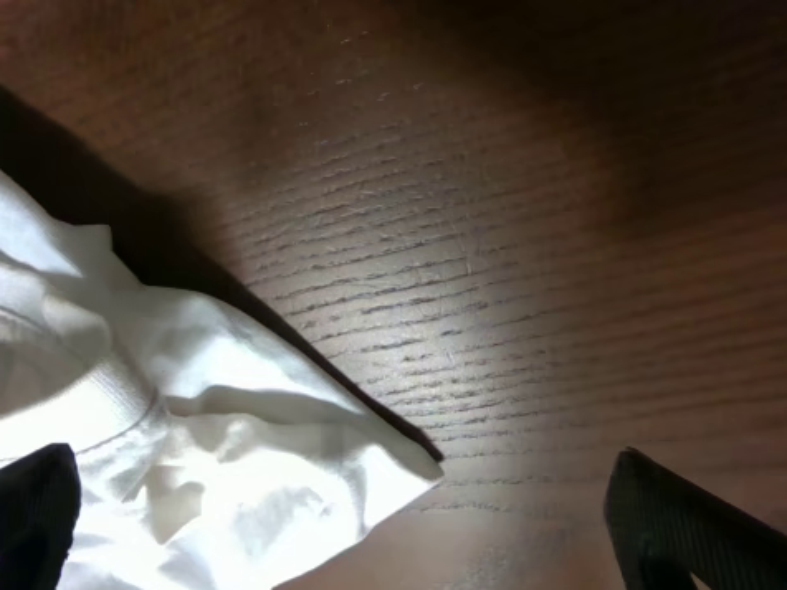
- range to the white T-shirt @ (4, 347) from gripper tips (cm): 11
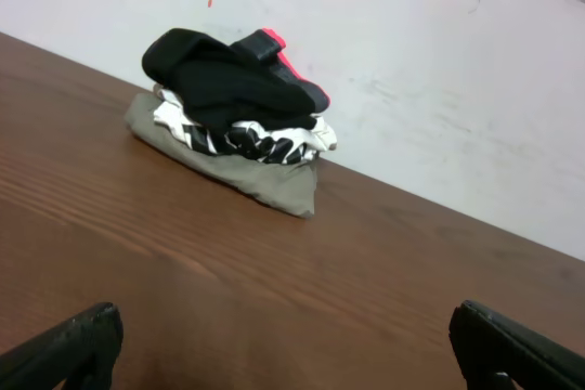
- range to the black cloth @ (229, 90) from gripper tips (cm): 37
